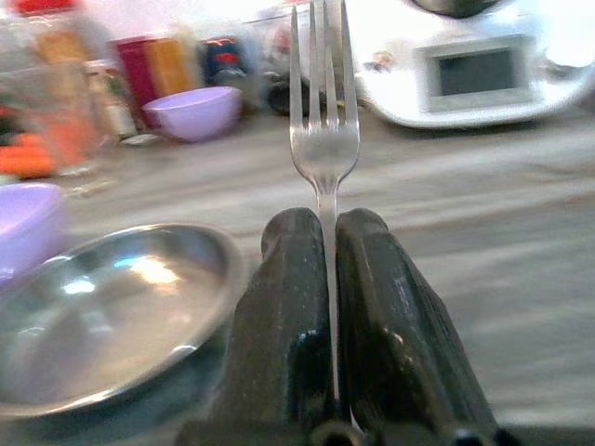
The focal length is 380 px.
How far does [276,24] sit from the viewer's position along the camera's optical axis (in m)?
0.62

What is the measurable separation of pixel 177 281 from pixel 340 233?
6.74 inches

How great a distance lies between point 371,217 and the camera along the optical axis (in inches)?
3.59

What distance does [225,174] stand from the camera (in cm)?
43.5

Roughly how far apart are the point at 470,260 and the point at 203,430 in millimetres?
212

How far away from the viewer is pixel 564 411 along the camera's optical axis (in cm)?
14.1

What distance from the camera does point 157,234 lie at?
0.26 meters

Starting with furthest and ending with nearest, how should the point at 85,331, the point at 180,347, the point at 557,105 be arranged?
1. the point at 557,105
2. the point at 85,331
3. the point at 180,347

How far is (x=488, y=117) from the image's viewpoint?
0.40 m

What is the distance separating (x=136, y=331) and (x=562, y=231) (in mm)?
268

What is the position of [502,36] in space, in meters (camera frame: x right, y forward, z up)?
(0.223, 0.412, 0.199)

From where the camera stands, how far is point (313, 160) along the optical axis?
0.12 meters

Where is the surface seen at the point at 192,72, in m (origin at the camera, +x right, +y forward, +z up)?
(-0.189, 0.667, 0.258)

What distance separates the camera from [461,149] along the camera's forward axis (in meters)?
0.39

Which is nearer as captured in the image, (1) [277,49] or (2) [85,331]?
(2) [85,331]

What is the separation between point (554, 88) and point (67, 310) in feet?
1.57

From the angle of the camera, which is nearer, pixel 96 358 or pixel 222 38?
pixel 96 358

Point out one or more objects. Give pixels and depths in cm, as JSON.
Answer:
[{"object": "silver fork", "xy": [323, 139], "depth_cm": 12.1}]
